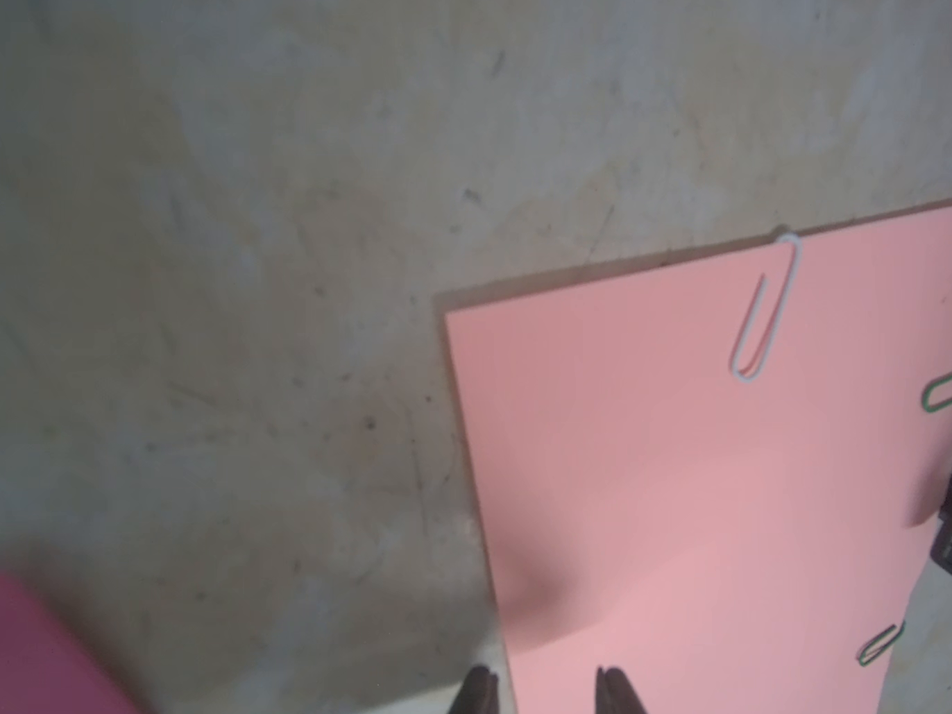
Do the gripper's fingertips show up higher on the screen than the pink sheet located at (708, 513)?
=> no
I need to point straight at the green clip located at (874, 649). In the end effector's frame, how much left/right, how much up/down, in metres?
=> right: 0.127, down: 0.061
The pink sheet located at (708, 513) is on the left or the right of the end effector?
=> right
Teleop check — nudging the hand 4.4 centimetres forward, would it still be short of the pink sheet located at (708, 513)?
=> no
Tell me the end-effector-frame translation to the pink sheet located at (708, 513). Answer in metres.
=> right: 0.041, up: 0.021, forward: 0.025
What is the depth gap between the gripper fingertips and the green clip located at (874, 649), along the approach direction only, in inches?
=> 2.2
